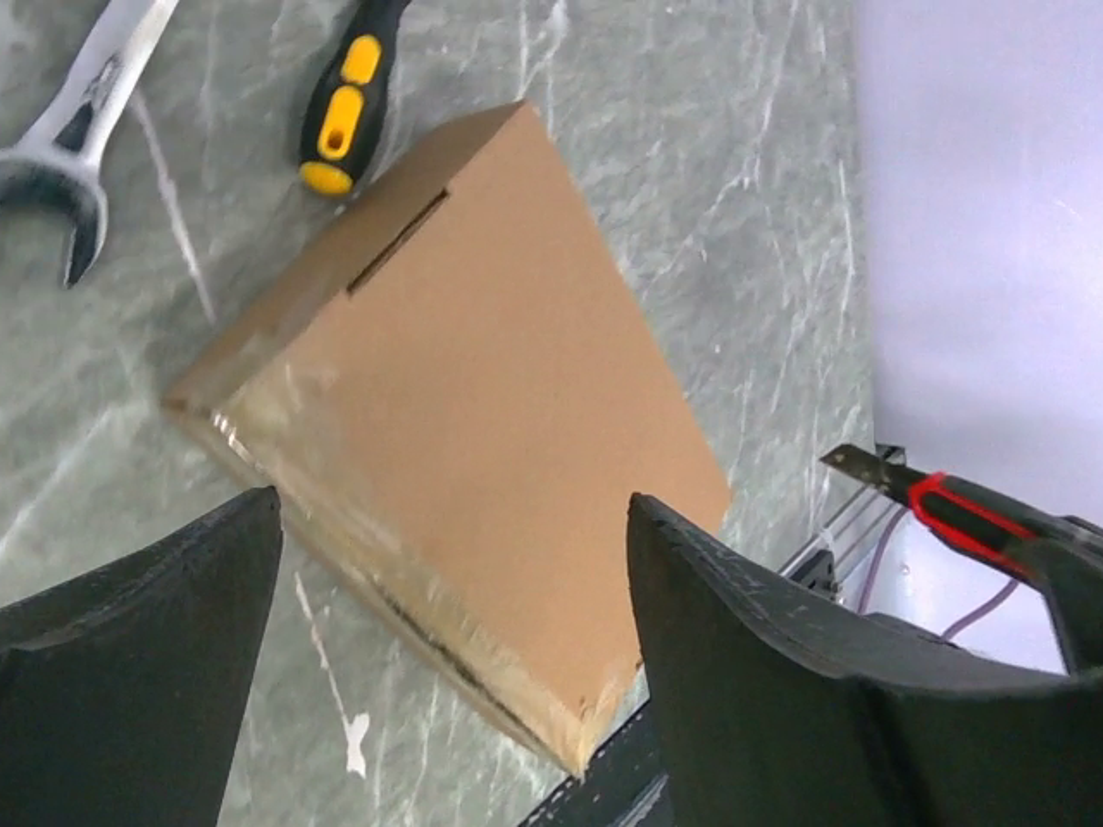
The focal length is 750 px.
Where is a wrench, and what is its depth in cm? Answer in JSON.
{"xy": [40, 173], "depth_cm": 24.0}
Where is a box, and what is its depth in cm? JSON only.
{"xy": [436, 386], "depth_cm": 28.4}
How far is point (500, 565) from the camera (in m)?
0.316
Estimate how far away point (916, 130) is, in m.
0.661
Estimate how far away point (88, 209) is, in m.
0.249
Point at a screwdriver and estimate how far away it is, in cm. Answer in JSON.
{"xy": [345, 116], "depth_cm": 28.7}
